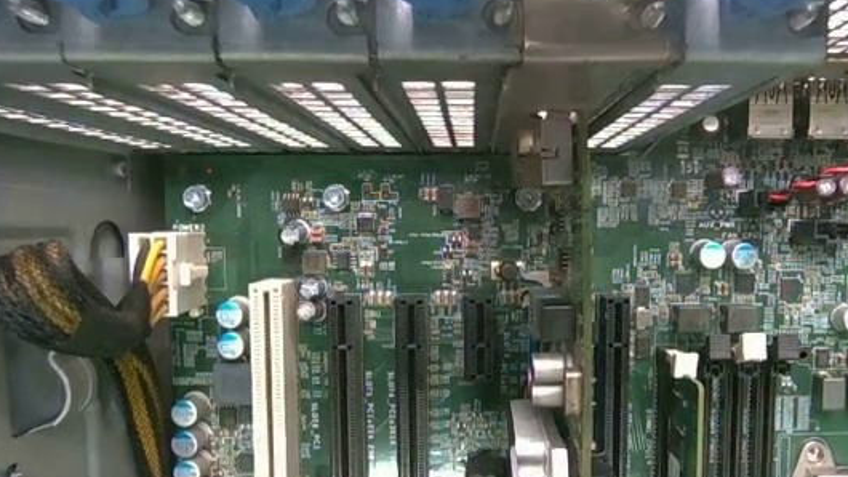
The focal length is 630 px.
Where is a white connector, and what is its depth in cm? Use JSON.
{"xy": [186, 245], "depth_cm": 17.7}
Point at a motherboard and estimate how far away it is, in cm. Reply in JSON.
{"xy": [804, 370], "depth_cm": 20.1}
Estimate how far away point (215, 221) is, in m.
0.191
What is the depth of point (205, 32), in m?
0.083
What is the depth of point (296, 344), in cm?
19.1
